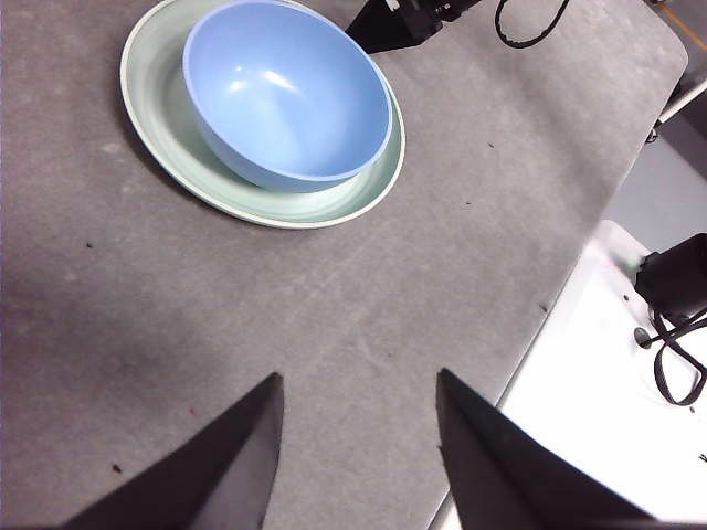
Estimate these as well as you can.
<question>how far left-right is the blue bowl at [287, 95] relative to the hand</question>
<answer>The left-right offset of the blue bowl at [287, 95] with respect to the end effector is 5.8 cm left.</answer>
<question>Should the jaws be shifted right to match up with the green plate at [166, 155]? True or false?</question>
<answer>false</answer>
<question>how much up/down does the arm need to go, in the gripper frame, to face the blue bowl at [287, 95] straight on</question>
<answer>In the tool frame, the up-or-down offset from the tool line to the blue bowl at [287, 95] is 5.8 cm up.</answer>
<question>How far is the green plate at [166, 155] in front of your fingers, counting only the direction they point?</question>
<answer>Along the gripper's pointing direction, the green plate at [166, 155] lies ahead of the fingertips by 21.1 cm.</answer>
<question>Determine, in the wrist camera frame, whether the TCP must shift up or down to point straight at the green plate at [166, 155].</question>
<answer>In this camera frame, the fingers aim at the green plate at [166, 155] once they move up.</answer>
